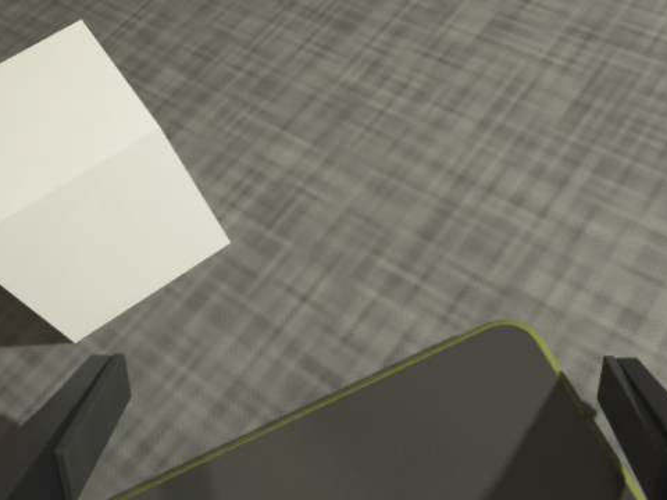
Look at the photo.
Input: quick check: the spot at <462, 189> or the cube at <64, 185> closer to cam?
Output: the cube at <64, 185>
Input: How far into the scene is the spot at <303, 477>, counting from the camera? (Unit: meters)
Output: 0.149m
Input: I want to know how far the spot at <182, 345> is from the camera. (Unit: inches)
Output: 7.1in
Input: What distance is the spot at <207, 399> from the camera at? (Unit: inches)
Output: 6.8in
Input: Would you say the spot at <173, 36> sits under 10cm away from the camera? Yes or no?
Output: no
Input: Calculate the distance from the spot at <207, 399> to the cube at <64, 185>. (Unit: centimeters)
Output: 6.1cm
